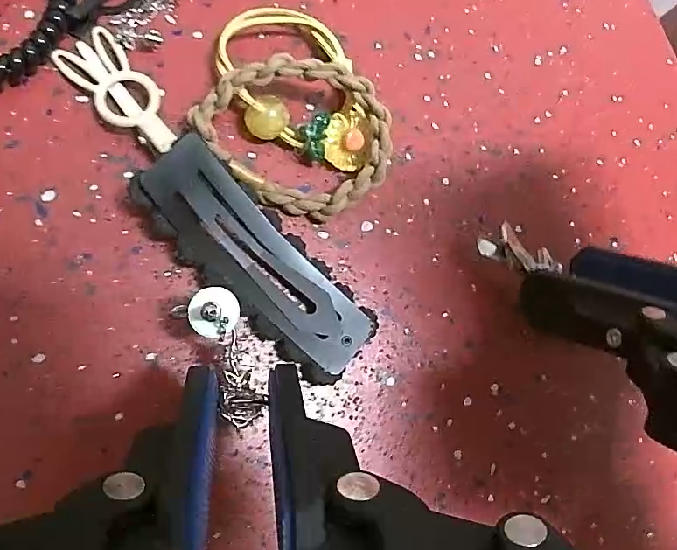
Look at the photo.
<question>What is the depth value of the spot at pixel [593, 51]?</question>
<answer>~24.6 cm</answer>
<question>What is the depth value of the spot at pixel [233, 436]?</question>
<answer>~14.5 cm</answer>
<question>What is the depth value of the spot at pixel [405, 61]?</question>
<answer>~19.3 cm</answer>
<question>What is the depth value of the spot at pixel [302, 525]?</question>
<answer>~7.7 cm</answer>
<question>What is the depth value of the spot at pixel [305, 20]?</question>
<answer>~17.0 cm</answer>
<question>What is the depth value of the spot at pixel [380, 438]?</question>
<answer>~16.0 cm</answer>
